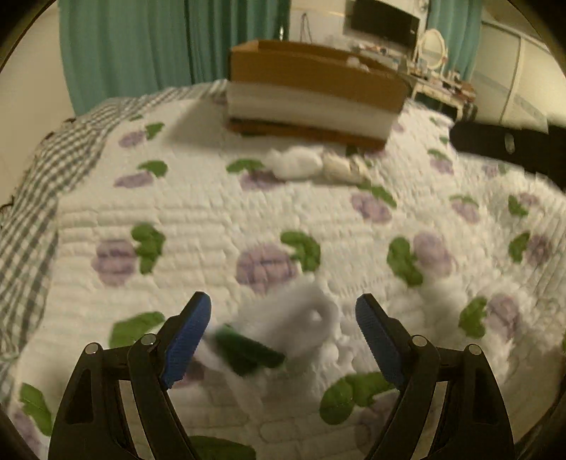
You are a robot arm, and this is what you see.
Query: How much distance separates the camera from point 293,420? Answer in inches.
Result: approx. 3.3 in
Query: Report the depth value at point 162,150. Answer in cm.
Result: approx. 21.0 cm
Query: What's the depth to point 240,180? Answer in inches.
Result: approx. 7.8 in
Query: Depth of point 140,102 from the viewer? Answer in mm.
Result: approx. 348 mm
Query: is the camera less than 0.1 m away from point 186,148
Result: no
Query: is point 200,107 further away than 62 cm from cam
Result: no
